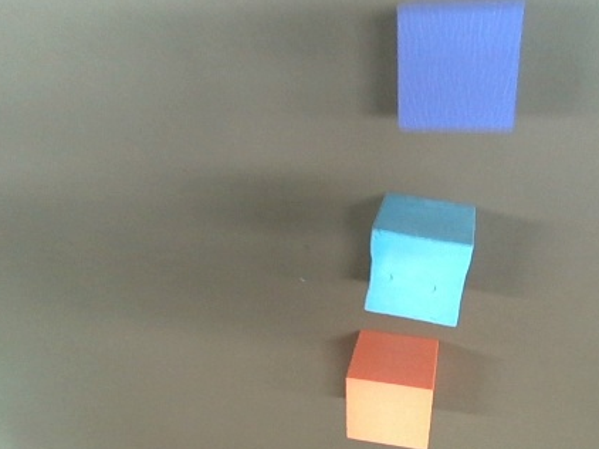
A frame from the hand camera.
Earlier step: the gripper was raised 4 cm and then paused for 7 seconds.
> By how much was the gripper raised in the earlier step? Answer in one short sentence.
The gripper was raised 4 cm.
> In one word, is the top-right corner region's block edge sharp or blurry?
Blurry
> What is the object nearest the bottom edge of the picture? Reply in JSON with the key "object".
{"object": "orange block"}
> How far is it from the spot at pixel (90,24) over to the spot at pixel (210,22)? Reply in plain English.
The distance of the spot at pixel (90,24) from the spot at pixel (210,22) is about 0.091 m.
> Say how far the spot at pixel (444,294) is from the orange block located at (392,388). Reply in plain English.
The actual distance between the spot at pixel (444,294) and the orange block located at (392,388) is close to 0.088 m.
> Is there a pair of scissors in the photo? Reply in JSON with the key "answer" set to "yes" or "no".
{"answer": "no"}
